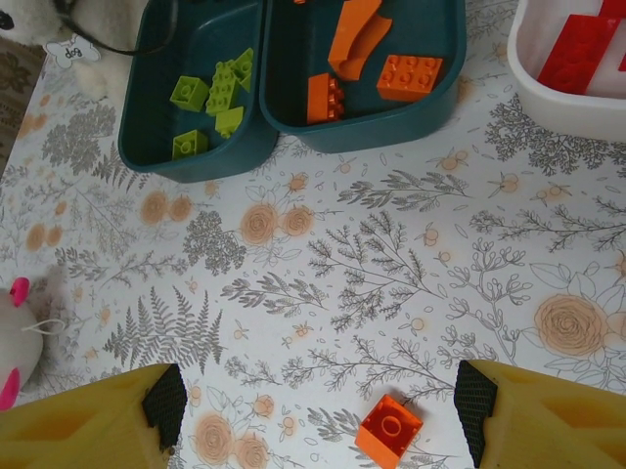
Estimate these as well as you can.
A person stands in front of the camera, facing it. Which of their hands, right or left, is farther from the small red lego at 579,49?
A: right
B: left
A: right
If the small red lego at 579,49 and the orange lego at 389,427 were packed in a box in reverse order from how the photo shows them, which side would the orange lego at 389,427 be on, right or left?
A: left
B: right
B: right
In pixel coordinates with the origin at the top-left and y increasing downward, which has the smaller y value: the orange lego at 389,427 or the small red lego at 579,49?
A: the orange lego
B: the small red lego
B: the small red lego
